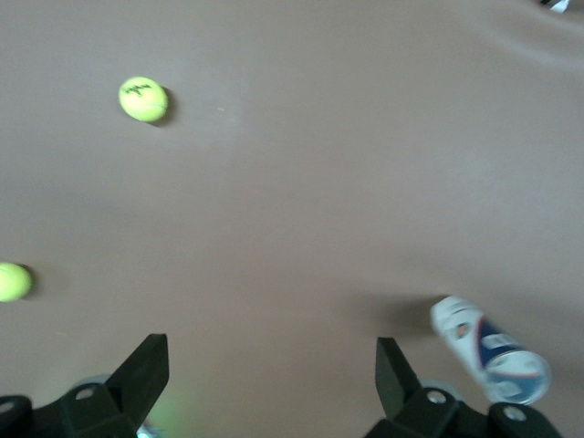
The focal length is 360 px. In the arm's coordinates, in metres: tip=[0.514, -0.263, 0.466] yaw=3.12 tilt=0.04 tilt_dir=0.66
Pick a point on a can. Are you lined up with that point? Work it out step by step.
Can: at (514, 374)
Spot straight below the gripper: (296, 228)
Gap right in the image: about 0.265 m
Gap up in the image: about -0.154 m
Image right, in the arm's axes = (cos(yaw), sin(yaw)) = (cos(3.12), sin(3.12)) = (-1.000, 0.022)
Image up, in the arm's axes = (-sin(yaw), cos(yaw)) = (-0.022, -1.000)
Move = gap right * image right + gap up * image up = 0.265 * (-1.000, 0.022) + (-0.154) * (-0.022, -1.000) = (-0.262, 0.160) m
New position = tip + move = (0.514, -0.263) + (-0.262, 0.160) = (0.252, -0.103) m
Length of the move = sqrt((-0.262)^2 + 0.160^2) = 0.307 m
Lined up (within 0.02 m)? 0.307 >= 0.02, so no
